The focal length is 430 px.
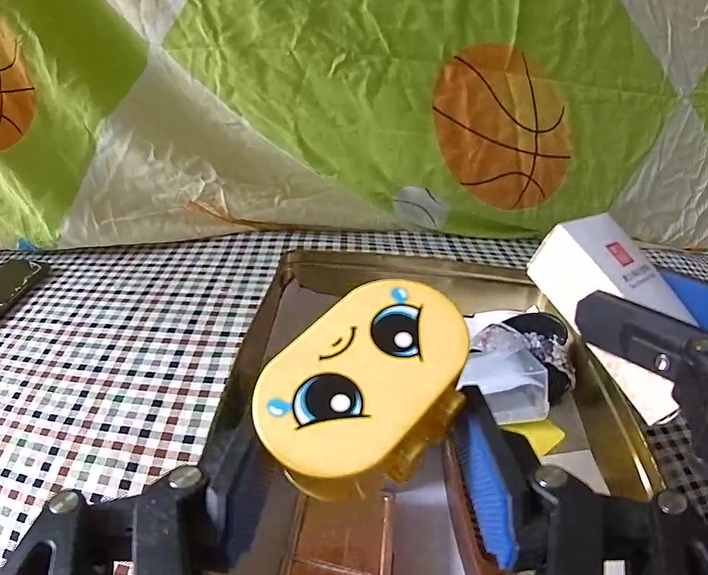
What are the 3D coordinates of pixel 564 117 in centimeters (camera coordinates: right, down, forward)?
(20.4, -16.7, 35.4)

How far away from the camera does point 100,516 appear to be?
0.069 metres

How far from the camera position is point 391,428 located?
0.092 metres

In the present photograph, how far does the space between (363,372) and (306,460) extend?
0.026 metres

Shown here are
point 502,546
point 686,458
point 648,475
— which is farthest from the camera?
point 686,458

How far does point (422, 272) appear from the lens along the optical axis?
301 mm

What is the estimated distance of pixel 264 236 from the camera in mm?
423

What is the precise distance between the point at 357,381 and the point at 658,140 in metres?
0.481

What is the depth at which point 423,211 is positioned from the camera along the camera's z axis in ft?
1.371

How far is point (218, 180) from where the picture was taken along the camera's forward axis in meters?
0.378

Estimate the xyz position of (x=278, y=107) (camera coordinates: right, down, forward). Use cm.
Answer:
(-6.6, -15.5, 33.8)

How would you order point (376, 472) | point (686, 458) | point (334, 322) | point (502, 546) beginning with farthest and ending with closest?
point (686, 458) > point (334, 322) > point (376, 472) > point (502, 546)

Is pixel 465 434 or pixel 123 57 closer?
pixel 465 434

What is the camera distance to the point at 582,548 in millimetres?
53

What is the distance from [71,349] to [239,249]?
0.190 m

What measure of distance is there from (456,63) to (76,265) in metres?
0.408

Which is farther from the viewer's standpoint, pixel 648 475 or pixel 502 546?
pixel 648 475

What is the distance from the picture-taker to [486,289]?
11.85 inches

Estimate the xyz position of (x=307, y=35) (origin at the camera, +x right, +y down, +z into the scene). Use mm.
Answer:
(-39, -203, 298)

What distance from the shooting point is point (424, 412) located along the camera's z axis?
9.5 centimetres

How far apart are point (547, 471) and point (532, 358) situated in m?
0.148

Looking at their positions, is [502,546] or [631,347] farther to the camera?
[631,347]

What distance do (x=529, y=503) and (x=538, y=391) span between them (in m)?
0.127
